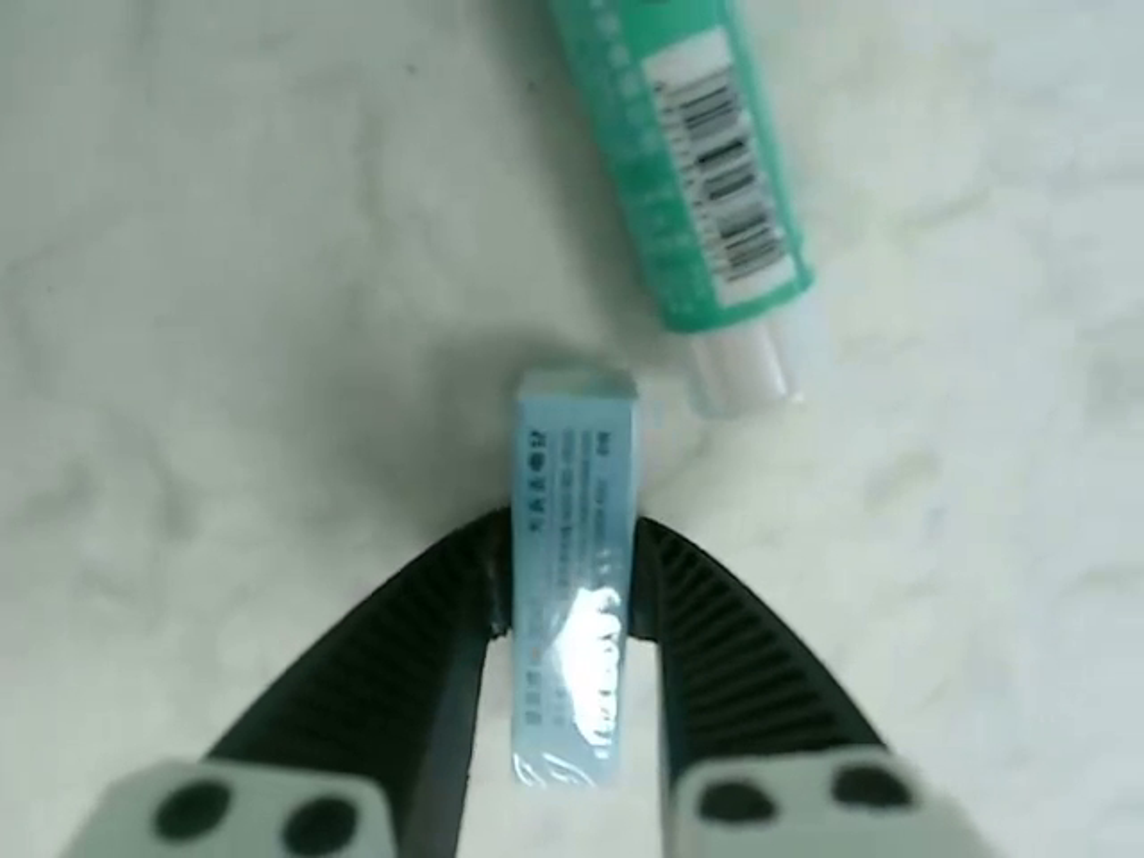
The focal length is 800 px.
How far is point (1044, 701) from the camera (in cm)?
14.4
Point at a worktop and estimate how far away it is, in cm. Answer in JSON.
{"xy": [215, 269], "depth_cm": 11.0}
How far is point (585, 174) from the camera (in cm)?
11.2
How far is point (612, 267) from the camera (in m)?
0.116
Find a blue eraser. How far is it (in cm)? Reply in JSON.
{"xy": [572, 445], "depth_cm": 11.3}
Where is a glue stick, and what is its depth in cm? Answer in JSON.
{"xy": [689, 161], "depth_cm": 10.1}
